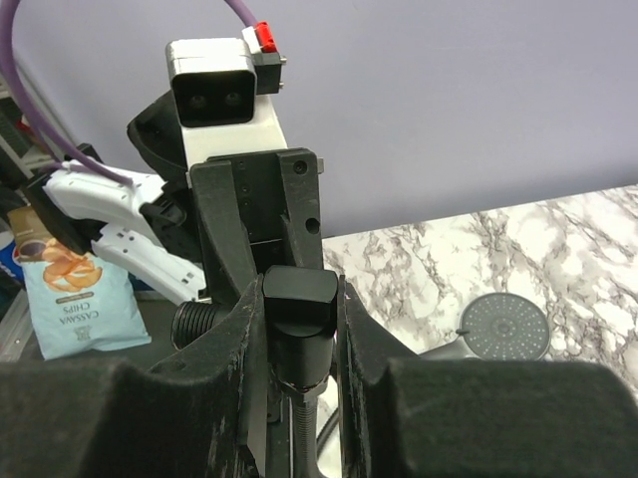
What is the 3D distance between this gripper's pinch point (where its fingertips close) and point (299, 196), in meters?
0.078

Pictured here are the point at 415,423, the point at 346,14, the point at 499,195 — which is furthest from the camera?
the point at 499,195

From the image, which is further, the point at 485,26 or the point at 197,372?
the point at 485,26

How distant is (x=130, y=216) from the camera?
393mm

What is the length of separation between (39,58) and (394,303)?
2.102 feet

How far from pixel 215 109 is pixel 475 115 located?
562 millimetres

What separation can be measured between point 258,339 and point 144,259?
0.456 metres

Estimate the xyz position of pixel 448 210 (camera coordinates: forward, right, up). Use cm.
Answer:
(79.6, 25.7, 6.2)

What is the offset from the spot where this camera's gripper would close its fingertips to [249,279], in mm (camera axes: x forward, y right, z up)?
(46, -30, 1)

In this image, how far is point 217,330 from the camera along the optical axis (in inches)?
3.87

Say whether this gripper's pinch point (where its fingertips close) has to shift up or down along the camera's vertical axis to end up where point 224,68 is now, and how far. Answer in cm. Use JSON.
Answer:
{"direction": "up", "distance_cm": 10.3}

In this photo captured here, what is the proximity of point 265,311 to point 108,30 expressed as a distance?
58.2 cm

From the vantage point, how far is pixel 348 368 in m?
0.071

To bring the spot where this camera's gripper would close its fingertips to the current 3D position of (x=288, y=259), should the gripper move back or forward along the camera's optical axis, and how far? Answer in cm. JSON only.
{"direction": "forward", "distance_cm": 7.2}

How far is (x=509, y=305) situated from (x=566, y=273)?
144mm

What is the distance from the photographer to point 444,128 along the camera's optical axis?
0.668 metres

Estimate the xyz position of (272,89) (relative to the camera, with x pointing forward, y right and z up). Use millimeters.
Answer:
(221, -28, 86)

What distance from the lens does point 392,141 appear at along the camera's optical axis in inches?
26.75

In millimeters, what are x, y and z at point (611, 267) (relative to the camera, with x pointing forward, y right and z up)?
(623, 467, -42)

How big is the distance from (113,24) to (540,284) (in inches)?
29.06

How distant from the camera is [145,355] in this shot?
66.5 cm

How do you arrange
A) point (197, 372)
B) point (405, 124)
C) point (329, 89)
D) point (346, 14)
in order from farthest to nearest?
point (405, 124)
point (329, 89)
point (346, 14)
point (197, 372)

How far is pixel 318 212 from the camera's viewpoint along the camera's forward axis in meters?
0.215

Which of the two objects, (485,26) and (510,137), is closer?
(485,26)

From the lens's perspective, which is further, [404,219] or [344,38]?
[404,219]

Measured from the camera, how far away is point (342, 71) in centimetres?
58.9

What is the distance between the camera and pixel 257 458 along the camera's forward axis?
3.79 inches
